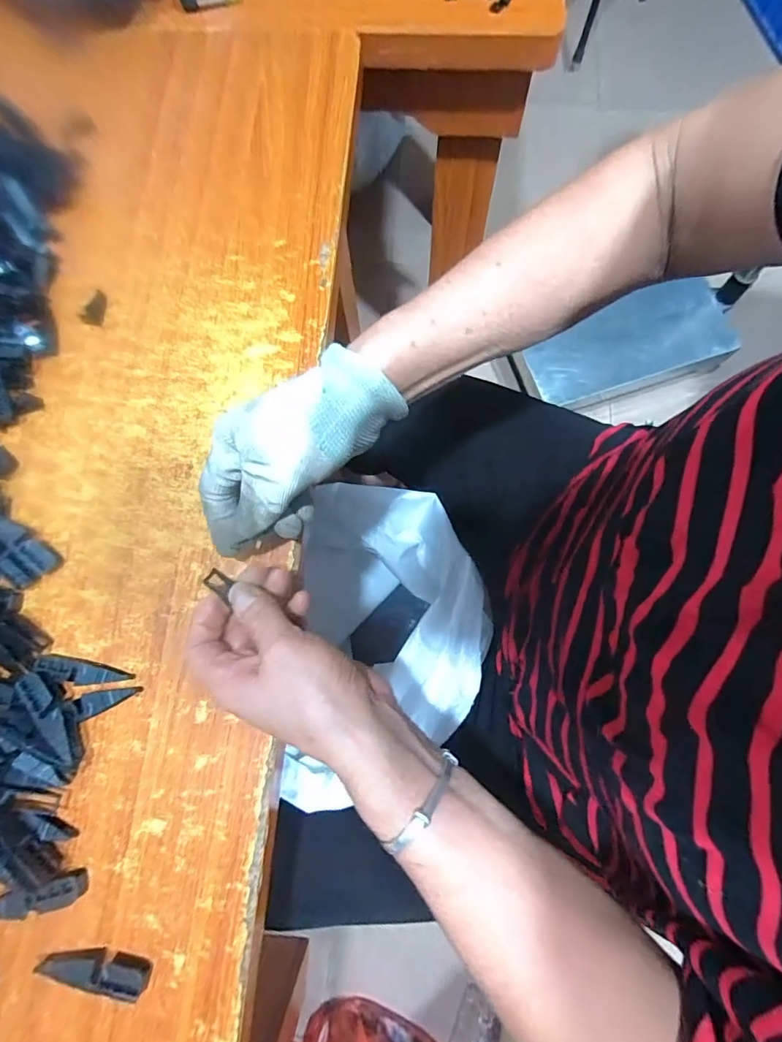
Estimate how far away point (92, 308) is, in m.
0.40
